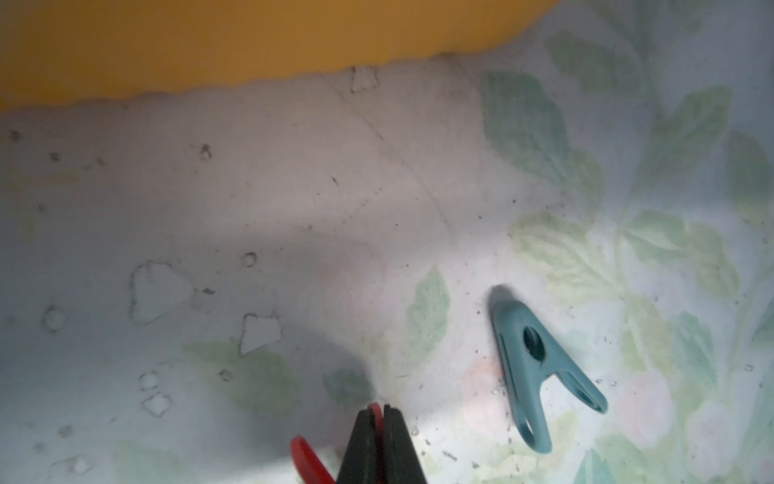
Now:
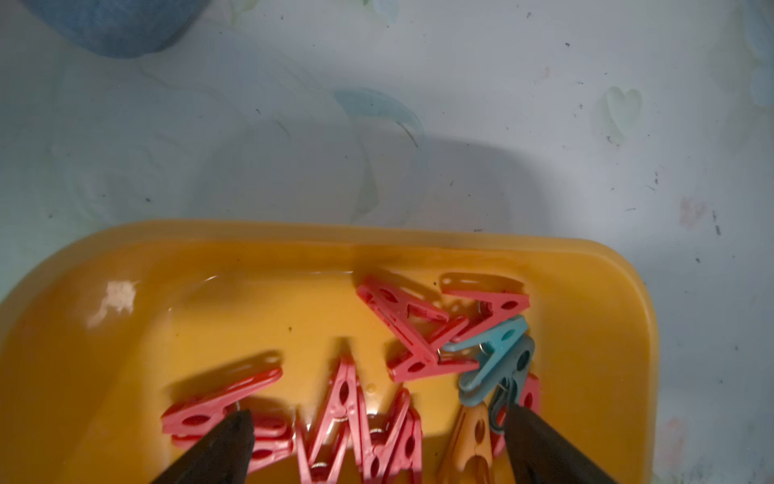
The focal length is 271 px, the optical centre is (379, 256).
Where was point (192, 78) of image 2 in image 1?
out of view
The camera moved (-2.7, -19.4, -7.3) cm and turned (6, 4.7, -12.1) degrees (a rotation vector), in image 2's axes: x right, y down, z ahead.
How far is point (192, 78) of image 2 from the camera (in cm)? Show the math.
In image 1: out of view, so can't triangulate
Estimated depth ~ 13.4 cm
